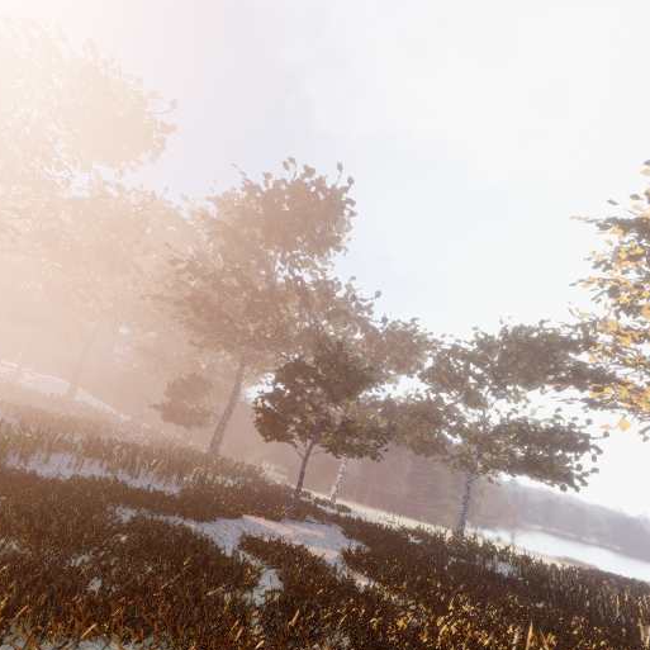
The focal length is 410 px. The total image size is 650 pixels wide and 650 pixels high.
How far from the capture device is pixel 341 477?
139 ft

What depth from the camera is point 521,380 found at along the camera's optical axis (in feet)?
115

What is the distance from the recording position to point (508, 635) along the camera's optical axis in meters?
9.06

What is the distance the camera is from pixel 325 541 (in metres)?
15.9

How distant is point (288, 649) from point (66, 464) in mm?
15438

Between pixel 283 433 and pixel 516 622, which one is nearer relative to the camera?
pixel 516 622

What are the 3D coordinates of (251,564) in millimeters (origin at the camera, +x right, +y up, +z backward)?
(-1889, -6104, -9980)

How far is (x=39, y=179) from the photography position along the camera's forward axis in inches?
1267

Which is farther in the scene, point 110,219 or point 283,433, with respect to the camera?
point 110,219

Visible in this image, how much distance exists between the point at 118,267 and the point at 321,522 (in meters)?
33.7

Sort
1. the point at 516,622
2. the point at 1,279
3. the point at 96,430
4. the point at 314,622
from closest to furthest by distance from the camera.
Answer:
the point at 314,622, the point at 516,622, the point at 96,430, the point at 1,279

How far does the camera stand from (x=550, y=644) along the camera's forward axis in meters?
9.81

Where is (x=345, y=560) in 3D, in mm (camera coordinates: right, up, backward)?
(668, -8116, -13648)

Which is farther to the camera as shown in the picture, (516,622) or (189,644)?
(516,622)

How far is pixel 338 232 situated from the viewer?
3878 centimetres

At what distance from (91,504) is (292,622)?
7.10m

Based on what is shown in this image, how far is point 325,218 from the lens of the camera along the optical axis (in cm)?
3693

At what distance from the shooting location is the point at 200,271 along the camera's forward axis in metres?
30.2

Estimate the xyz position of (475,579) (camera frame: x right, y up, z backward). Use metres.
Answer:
(5.28, -9.01, -14.21)

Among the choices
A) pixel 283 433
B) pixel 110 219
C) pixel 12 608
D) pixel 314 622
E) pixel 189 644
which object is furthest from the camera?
pixel 110 219

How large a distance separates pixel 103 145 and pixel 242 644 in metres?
51.8

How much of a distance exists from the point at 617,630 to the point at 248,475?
2620 centimetres

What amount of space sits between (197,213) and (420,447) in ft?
129
